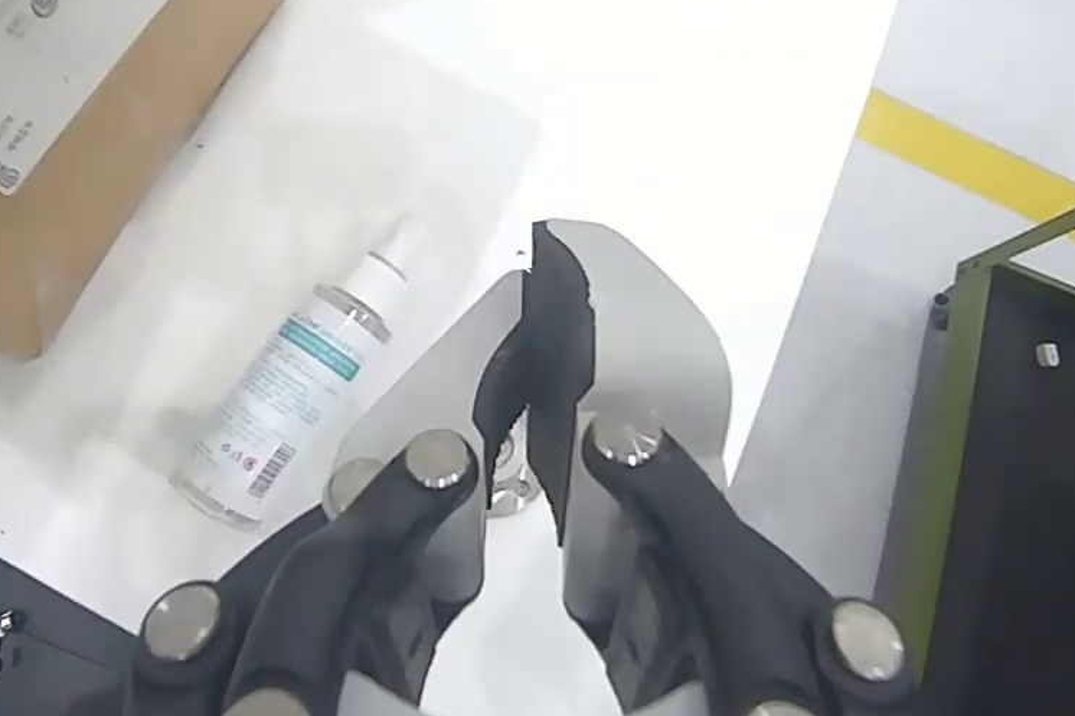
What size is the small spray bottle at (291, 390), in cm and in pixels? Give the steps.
Actual size ≈ 13.7 cm
Endpoints: (207, 512), (409, 222)
Size in pixels = sqrt((409 - 207)^2 + (512 - 222)^2) = 353 px
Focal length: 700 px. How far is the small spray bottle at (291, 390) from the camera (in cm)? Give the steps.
Depth = focal length * actual size / size in pixels = 700 * 13.7 / 353 = 27.2 cm
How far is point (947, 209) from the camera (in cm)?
107.7
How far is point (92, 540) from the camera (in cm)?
27.5
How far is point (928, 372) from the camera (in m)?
0.988
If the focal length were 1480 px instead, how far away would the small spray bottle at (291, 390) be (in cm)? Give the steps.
Depth = focal length * actual size / size in pixels = 1480 * 13.7 / 353 = 57.4 cm
